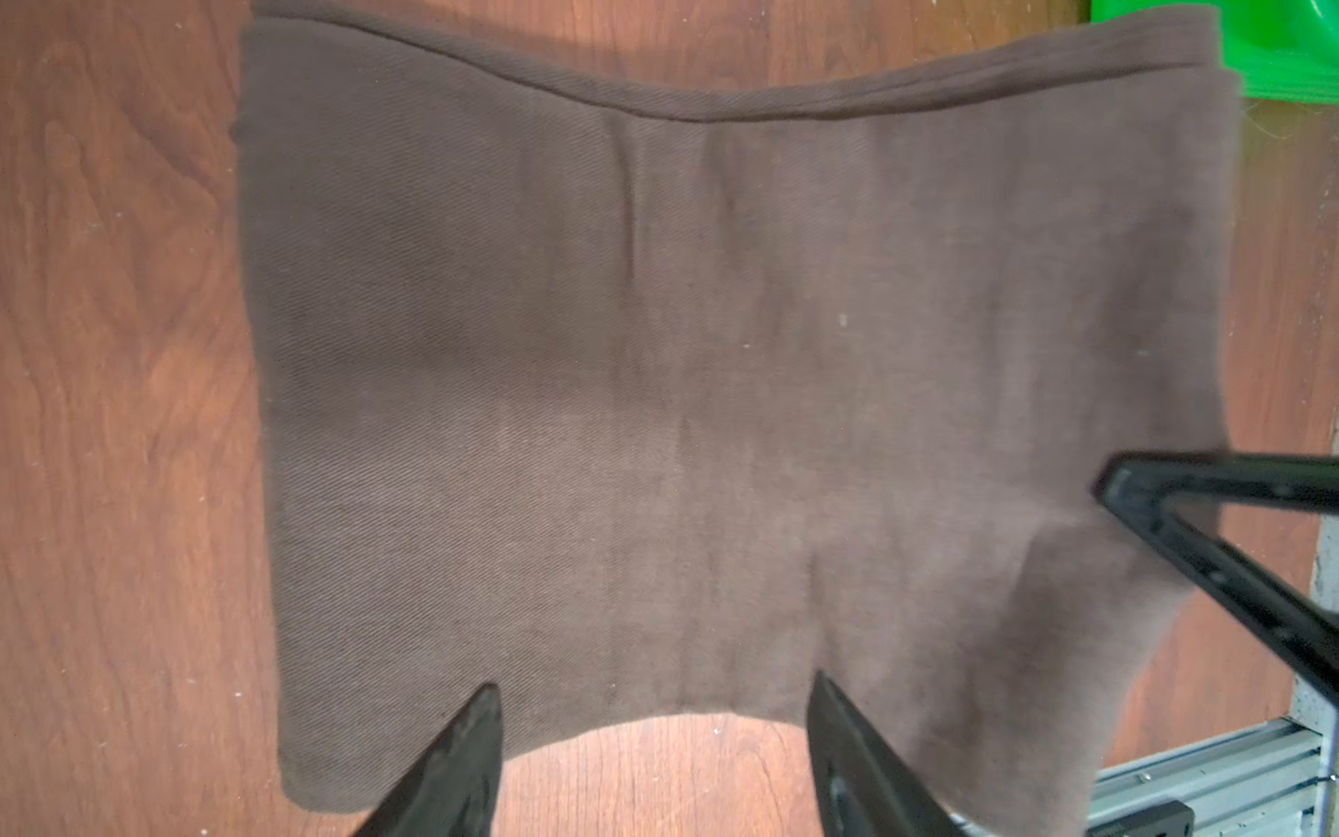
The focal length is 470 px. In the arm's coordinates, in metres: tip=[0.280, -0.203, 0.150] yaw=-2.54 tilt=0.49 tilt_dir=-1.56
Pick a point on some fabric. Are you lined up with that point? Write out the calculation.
Fabric: at (713, 376)
Spot straight below the gripper: (579, 545)
Error right in the image ≈ 0.055 m
Error up in the image ≈ 0.066 m
Image right, in the arm's axes = (cos(yaw), sin(yaw)) = (cos(-2.54), sin(-2.54)) = (-0.824, -0.566)
Image up, in the arm's axes = (-sin(yaw), cos(yaw)) = (0.566, -0.824)
Move = error right × image right + error up × image up = 0.055 × (-0.824, -0.566) + 0.066 × (0.566, -0.824) = (-0.008, -0.086) m
Goal = tip + move = (0.280, -0.203) + (-0.008, -0.086) = (0.272, -0.289) m
Length of the move = √((-0.008)² + (-0.086)²) = 0.086 m
Lined up (within 0.02 m)? 0.086 ≥ 0.02, so no
